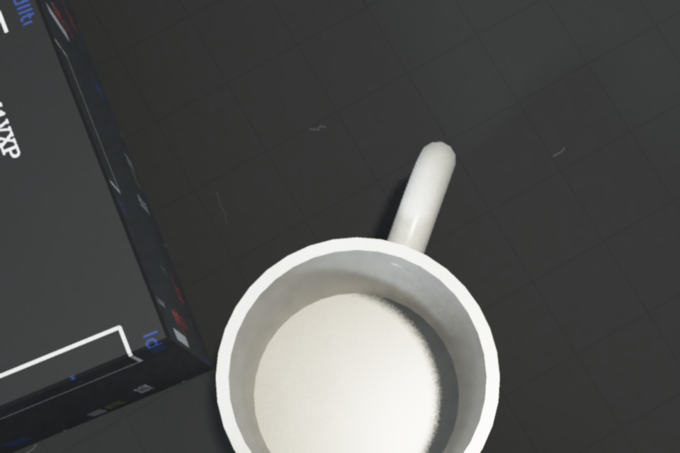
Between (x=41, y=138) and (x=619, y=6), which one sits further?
(x=619, y=6)

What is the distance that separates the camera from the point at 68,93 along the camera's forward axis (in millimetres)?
306

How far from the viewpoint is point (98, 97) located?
1.218 feet

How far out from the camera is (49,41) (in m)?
0.308

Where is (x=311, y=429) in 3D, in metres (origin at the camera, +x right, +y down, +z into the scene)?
(-0.009, 0.061, 0.381)

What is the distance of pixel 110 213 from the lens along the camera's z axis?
30.0 centimetres

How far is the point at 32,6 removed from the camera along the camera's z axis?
310 mm

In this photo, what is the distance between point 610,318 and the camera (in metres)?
0.390

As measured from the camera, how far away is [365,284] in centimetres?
36.7

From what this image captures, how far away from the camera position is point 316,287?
1.175 feet

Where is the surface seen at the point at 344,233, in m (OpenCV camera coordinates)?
(0.001, 0.002, 0.396)

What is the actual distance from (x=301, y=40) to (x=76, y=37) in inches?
2.84

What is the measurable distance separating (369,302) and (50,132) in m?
0.123

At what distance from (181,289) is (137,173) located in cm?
4.1

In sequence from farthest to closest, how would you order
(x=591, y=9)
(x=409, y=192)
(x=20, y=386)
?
(x=591, y=9) → (x=409, y=192) → (x=20, y=386)

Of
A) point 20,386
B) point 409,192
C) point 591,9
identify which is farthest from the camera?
point 591,9

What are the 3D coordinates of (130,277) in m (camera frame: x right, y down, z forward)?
(-0.049, 0.012, 0.297)

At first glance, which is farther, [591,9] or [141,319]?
[591,9]

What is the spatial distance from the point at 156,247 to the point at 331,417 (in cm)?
7.5

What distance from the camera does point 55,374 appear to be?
293 millimetres

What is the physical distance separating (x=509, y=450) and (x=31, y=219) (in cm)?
16.5

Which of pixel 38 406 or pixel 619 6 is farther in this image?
pixel 619 6

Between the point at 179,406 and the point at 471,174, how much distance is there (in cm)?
11.6
